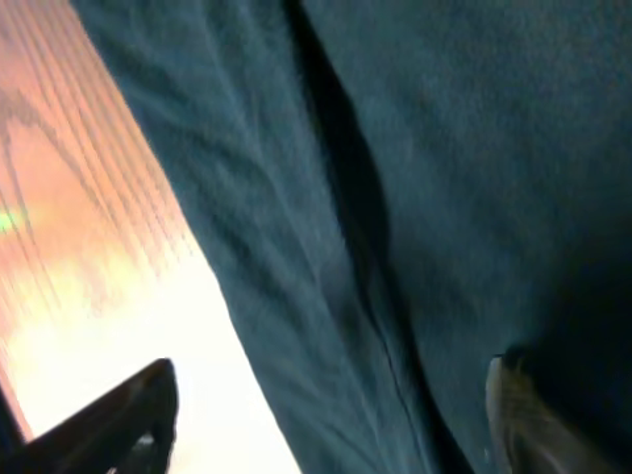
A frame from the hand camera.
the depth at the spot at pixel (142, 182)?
17.3 centimetres
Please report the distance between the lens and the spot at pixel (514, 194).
9.2 centimetres
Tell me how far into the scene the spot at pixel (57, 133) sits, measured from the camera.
20.2 centimetres
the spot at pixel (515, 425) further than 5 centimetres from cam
yes
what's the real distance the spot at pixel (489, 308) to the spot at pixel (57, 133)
20.2 centimetres
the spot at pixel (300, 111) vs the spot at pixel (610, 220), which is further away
the spot at pixel (300, 111)
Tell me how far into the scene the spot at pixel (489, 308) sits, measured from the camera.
10.0 centimetres
